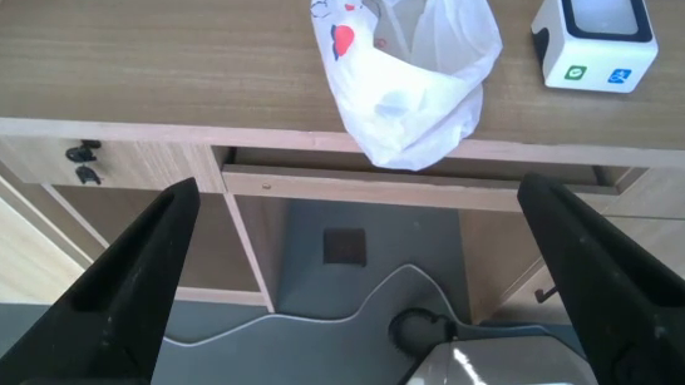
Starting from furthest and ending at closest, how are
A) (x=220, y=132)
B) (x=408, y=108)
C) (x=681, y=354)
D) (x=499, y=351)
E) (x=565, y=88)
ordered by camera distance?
(x=499, y=351), (x=565, y=88), (x=220, y=132), (x=408, y=108), (x=681, y=354)

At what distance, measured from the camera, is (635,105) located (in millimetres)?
473

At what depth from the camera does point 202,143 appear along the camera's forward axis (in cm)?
44.1

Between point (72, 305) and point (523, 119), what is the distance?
456 mm

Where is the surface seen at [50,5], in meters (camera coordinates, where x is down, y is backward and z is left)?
(-0.250, -0.534, 0.390)

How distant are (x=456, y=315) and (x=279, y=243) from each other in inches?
18.53

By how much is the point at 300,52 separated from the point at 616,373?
0.470m

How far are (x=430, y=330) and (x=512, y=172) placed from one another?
1.943 feet

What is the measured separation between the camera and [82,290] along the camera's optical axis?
0.082 metres

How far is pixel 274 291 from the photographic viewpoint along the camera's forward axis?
98.1 centimetres

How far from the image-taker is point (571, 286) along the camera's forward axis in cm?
10.5

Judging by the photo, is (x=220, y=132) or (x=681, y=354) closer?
(x=681, y=354)

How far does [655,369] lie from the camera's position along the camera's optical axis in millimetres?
78

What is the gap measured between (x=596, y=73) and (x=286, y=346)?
2.695ft

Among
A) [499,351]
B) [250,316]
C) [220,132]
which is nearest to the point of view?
[220,132]

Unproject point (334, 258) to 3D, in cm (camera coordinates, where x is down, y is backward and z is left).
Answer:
(18.1, -109.7, 2.4)

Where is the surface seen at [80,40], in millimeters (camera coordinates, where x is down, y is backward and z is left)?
(-188, -495, 324)

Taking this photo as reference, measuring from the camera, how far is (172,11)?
21.06 inches

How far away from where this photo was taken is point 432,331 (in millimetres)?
1000

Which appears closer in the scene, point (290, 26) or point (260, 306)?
point (290, 26)

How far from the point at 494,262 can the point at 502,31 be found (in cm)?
50.9

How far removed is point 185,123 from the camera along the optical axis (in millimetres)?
423

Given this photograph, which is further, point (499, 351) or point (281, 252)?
point (281, 252)
